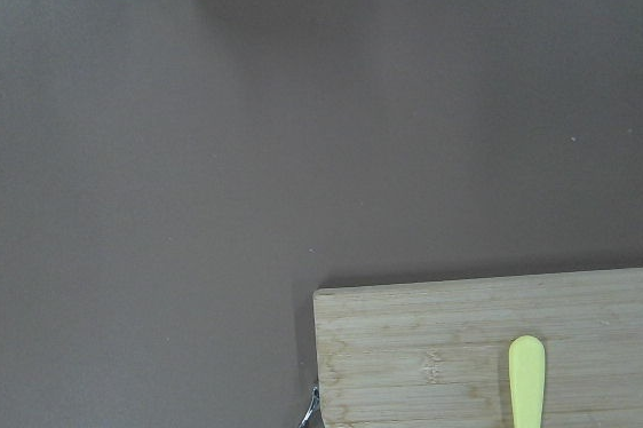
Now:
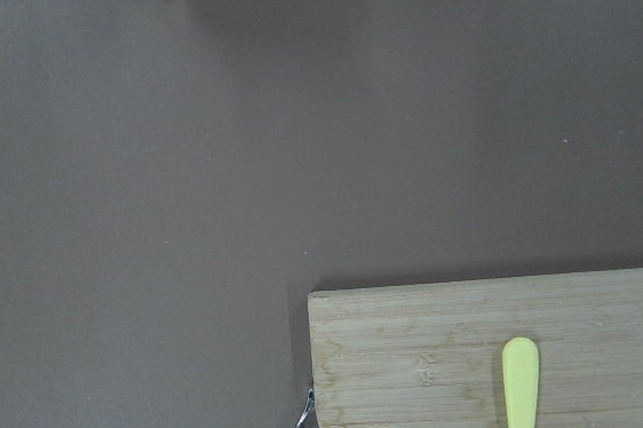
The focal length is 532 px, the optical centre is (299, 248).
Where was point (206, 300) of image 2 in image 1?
[211, 297]
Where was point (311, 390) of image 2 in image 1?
[316, 388]
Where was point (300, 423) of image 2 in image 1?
[304, 421]
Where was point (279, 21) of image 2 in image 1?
[286, 16]
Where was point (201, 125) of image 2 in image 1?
[207, 121]
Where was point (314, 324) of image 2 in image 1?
[319, 322]
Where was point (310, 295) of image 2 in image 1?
[316, 293]
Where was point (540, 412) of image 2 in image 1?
[546, 411]
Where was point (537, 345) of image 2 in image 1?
[543, 343]
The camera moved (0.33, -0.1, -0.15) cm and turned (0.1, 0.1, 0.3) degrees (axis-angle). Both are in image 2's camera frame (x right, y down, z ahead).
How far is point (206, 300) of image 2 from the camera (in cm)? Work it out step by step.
Same point in image 1: (211, 297)
Lens distortion: small
Corrected for the turn = (211, 297) rotated by (-0.1, -0.1, -0.3) degrees = (210, 298)
Disparity in x = 210 - 206 = 4 px, too small to triangulate
Depth ≈ 35.3 cm
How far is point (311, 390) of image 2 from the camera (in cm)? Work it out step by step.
Same point in image 1: (316, 388)
Lens distortion: small
Corrected for the turn = (316, 388) rotated by (-0.1, -0.1, -0.3) degrees = (316, 389)
Disparity in x = 316 - 311 = 5 px, too small to triangulate
Depth ≈ 34.7 cm
